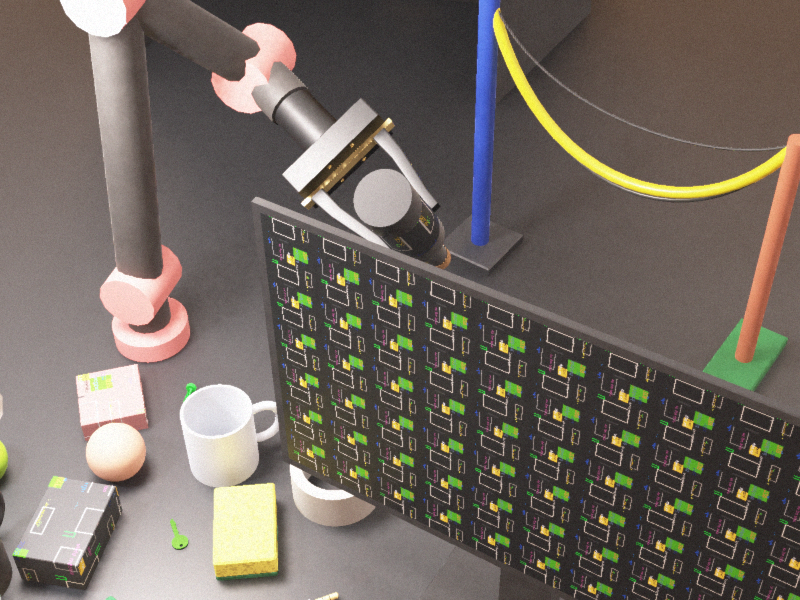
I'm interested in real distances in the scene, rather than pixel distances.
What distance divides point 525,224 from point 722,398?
34.41 inches

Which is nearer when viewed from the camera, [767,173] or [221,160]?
[767,173]

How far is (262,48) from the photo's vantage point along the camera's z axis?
4.555 feet

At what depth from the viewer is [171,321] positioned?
5.107 feet

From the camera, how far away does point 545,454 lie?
1.038 m

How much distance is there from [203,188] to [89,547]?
668 millimetres

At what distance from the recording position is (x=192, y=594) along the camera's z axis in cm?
130.2

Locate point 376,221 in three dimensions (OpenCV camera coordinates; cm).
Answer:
(-2.3, -7.7, 120.7)

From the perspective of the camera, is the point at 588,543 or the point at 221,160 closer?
the point at 588,543

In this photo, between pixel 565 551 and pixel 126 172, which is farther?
pixel 126 172

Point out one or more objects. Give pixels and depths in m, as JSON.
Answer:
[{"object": "mug", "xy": [218, 419], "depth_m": 1.441}, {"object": "box", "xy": [68, 533], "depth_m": 1.307}]

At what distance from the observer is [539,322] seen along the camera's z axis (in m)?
0.944

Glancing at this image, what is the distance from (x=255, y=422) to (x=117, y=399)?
0.167m

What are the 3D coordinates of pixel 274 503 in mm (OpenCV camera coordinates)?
(-138, 224, 1351)

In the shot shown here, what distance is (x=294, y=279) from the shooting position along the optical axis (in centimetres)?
107.9

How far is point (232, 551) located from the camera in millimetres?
1303

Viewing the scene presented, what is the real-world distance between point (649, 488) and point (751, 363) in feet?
1.899

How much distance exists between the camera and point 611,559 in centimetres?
107.8
